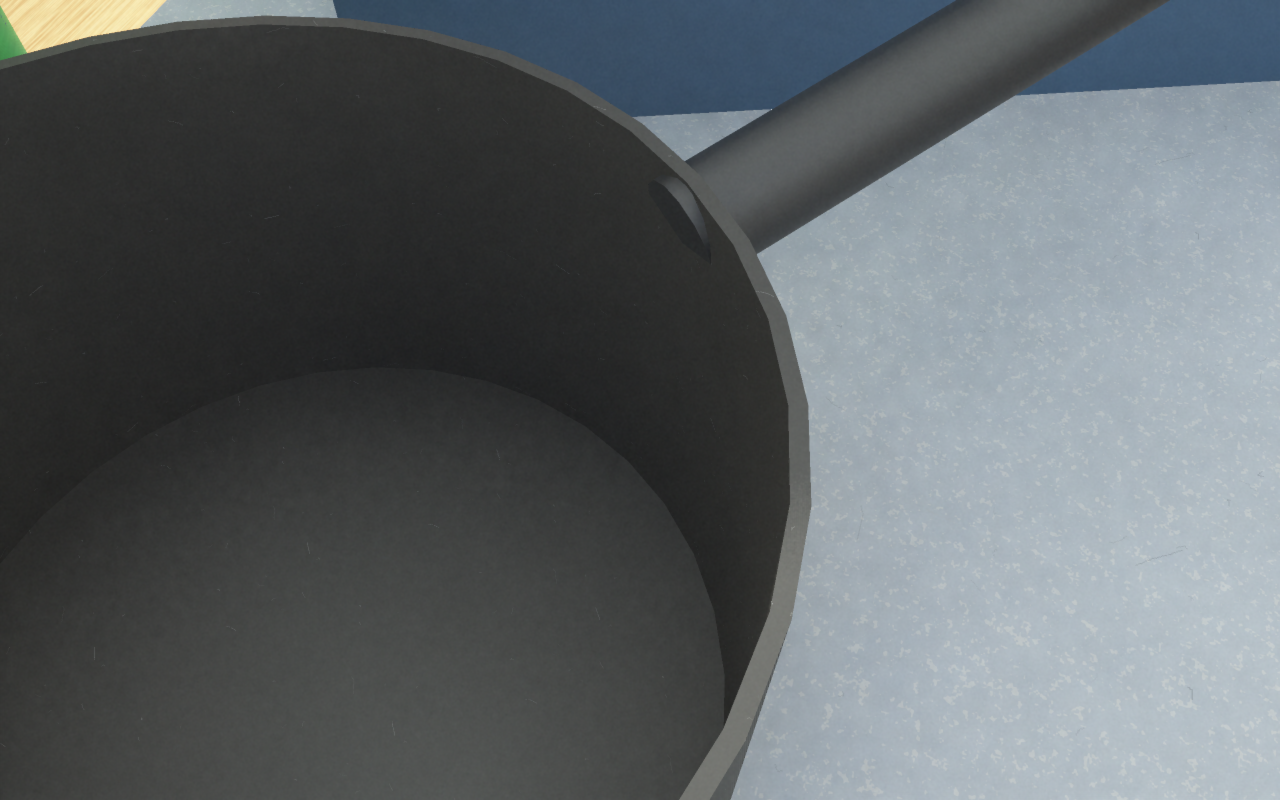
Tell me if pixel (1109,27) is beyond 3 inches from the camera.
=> yes
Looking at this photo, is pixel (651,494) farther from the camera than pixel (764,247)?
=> yes
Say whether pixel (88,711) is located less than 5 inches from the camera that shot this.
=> no
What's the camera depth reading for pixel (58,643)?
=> 10.0 inches
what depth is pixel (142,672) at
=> 9.8 inches
